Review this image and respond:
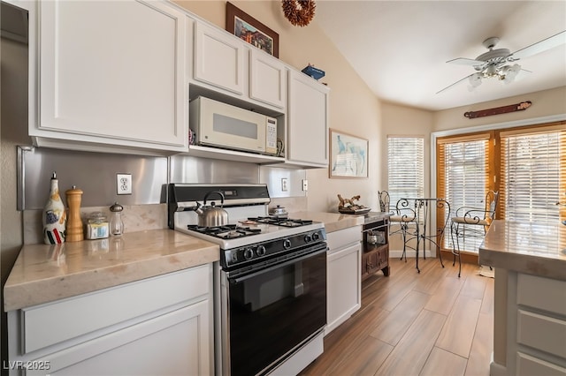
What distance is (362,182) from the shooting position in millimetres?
3660

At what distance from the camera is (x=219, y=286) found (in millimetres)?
1104

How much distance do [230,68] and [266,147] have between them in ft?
1.93

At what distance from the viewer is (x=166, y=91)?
4.21 ft

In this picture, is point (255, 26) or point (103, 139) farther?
point (255, 26)

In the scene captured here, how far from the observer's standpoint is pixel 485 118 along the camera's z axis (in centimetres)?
383

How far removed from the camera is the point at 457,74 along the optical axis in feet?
10.4

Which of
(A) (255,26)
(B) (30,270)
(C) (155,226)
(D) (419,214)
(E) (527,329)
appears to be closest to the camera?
(B) (30,270)

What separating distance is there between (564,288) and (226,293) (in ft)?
4.58

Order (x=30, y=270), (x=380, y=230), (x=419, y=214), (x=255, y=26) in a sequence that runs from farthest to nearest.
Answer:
(x=419, y=214) → (x=380, y=230) → (x=255, y=26) → (x=30, y=270)

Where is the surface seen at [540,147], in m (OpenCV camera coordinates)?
(3.68, -0.57, 3.39)

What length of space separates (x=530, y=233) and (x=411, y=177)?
9.47ft

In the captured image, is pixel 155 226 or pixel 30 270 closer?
pixel 30 270

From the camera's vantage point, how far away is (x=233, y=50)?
1565 millimetres

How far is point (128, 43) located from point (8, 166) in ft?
2.58

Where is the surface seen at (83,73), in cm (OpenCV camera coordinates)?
(-86, -49, 103)

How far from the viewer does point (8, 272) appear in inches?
42.3

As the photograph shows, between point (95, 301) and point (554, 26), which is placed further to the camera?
point (554, 26)

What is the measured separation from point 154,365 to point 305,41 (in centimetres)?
298

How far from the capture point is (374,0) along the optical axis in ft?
7.51

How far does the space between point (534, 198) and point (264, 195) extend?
158 inches

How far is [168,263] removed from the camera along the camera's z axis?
36.8 inches

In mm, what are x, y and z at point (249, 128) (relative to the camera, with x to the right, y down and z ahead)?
(-240, -431, 1717)
